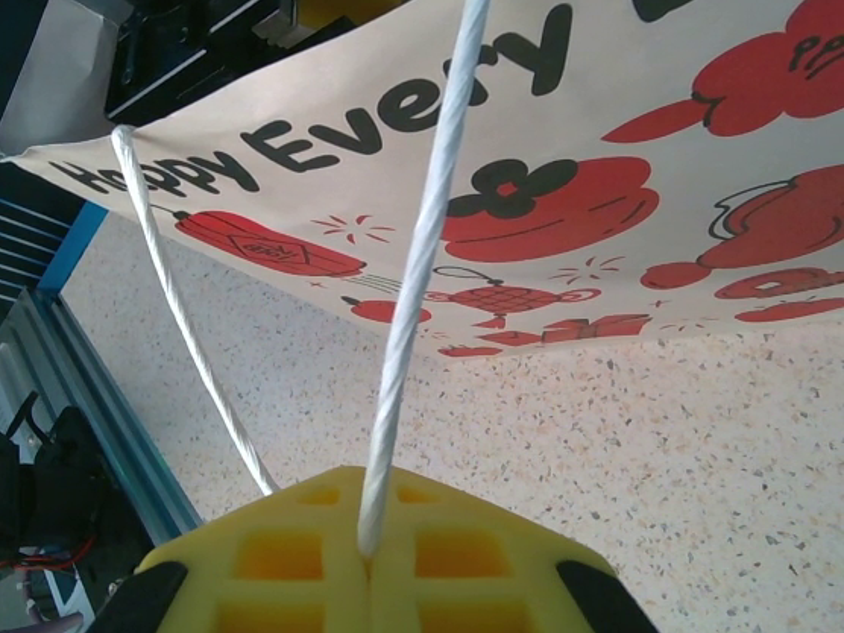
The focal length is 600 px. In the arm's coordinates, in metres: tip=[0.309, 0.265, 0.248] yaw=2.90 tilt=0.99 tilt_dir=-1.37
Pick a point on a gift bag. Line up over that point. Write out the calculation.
Gift bag: pixel (650, 182)
Going straight down, the gripper lands at: (650, 514)
Gap right in the picture ≈ 0.045 m
Gap up in the picture ≈ 0.066 m
Picture right, in the arm's axes = (cos(yaw), sin(yaw)) = (cos(2.90), sin(2.90)) = (-0.971, 0.239)
Picture up, in the arm's axes = (-sin(yaw), cos(yaw)) = (-0.239, -0.971)
Move = gap right * picture right + gap up * picture up = 0.045 * (-0.971, 0.239) + 0.066 * (-0.239, -0.971) = (-0.059, -0.053) m
New position = tip + move = (0.309, 0.265) + (-0.059, -0.053) = (0.250, 0.212) m
Distance to move = sqrt((-0.059)^2 + (-0.053)^2) = 0.079 m
Lined up before moving (within 0.02 m)? 0.079 >= 0.02, so no
